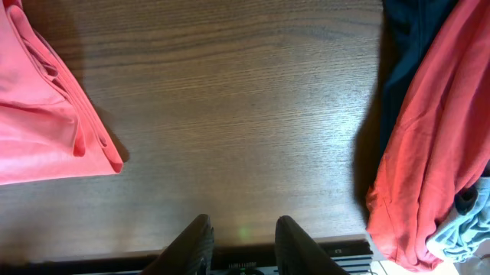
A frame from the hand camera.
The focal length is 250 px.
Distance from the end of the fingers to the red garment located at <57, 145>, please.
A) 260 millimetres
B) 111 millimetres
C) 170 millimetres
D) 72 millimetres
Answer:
A) 260 millimetres
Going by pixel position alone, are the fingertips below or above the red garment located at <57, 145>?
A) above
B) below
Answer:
B) below
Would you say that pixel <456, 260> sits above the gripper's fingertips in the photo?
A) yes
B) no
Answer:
B) no
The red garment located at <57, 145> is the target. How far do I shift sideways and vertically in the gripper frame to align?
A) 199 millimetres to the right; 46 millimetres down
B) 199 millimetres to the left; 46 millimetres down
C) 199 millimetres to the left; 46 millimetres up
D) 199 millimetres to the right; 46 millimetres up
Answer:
B) 199 millimetres to the left; 46 millimetres down
